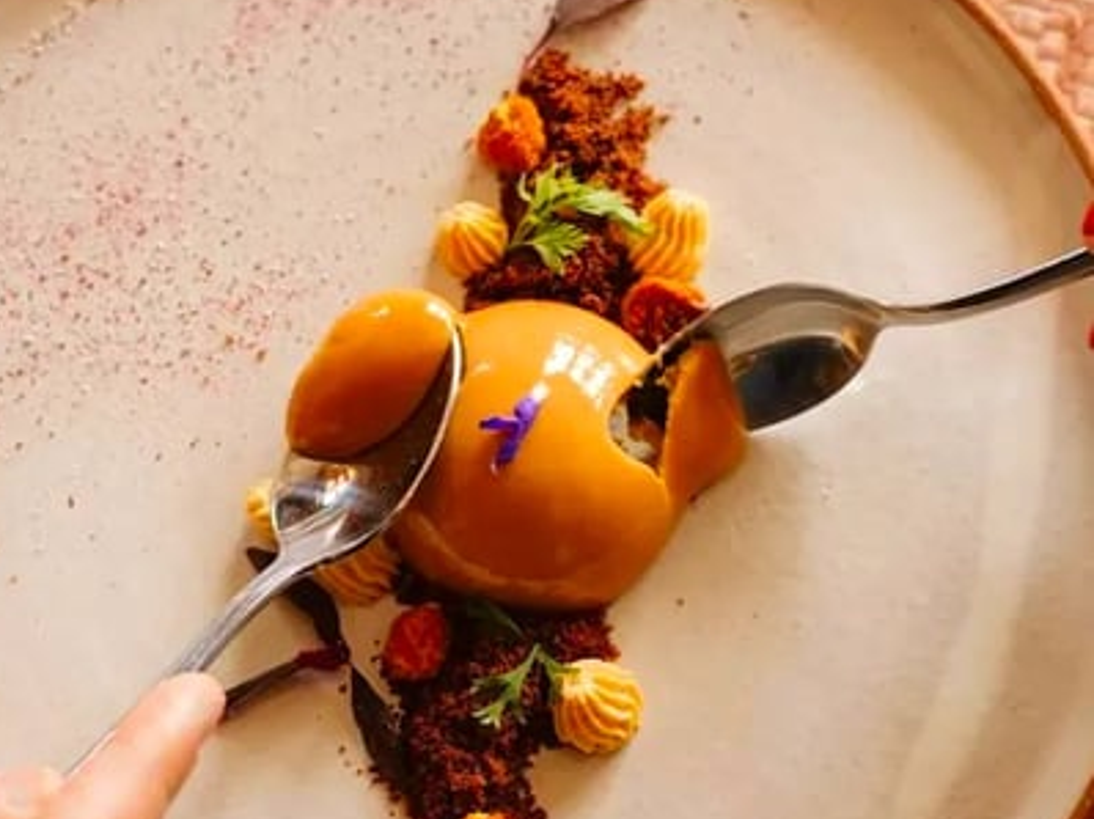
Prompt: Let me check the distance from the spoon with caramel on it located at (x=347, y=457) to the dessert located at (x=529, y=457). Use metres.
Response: 0.037

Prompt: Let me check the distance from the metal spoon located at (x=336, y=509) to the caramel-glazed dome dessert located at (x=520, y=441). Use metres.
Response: 0.040

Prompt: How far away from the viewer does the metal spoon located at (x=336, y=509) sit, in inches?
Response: 25.3

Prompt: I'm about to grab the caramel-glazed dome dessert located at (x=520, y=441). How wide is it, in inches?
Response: 3.1

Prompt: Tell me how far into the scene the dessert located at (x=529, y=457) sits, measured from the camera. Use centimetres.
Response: 63.3

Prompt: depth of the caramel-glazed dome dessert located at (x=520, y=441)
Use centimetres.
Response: 63.2

